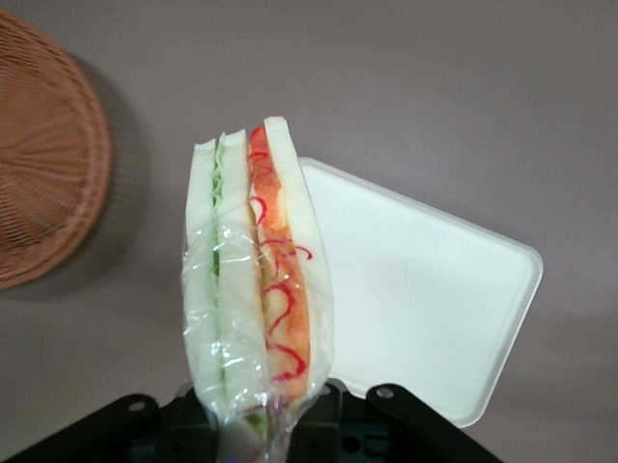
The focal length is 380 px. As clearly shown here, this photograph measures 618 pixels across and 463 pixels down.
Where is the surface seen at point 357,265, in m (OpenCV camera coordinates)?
(0.060, 0.038, 0.485)

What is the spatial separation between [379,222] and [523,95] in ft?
0.823

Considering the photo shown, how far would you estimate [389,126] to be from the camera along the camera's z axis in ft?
1.548

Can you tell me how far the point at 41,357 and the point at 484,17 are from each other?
696mm

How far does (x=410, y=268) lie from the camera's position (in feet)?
1.614

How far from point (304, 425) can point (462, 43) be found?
20.21 inches

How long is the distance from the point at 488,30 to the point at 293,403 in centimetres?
53.2

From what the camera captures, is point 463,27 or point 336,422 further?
point 463,27

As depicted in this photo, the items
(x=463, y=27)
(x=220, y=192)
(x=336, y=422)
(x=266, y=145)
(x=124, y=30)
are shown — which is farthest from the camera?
(x=463, y=27)

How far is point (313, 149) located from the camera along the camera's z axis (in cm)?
46.6

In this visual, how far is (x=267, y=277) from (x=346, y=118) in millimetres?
382

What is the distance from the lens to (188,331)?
0.370 feet

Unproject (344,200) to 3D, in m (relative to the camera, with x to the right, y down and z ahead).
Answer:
(0.041, -0.046, 0.473)

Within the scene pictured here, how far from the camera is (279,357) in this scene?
108mm

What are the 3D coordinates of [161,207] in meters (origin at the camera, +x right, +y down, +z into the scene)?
(-0.182, -0.035, 0.453)

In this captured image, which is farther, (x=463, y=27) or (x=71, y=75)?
(x=463, y=27)

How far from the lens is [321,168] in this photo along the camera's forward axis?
46.6 centimetres

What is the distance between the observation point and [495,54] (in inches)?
18.72

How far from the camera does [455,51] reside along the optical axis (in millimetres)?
470

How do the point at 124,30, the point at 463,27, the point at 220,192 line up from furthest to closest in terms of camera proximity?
1. the point at 463,27
2. the point at 124,30
3. the point at 220,192

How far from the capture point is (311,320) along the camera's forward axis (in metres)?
0.119

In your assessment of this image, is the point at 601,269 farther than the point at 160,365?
Yes

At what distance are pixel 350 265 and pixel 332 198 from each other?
0.294ft
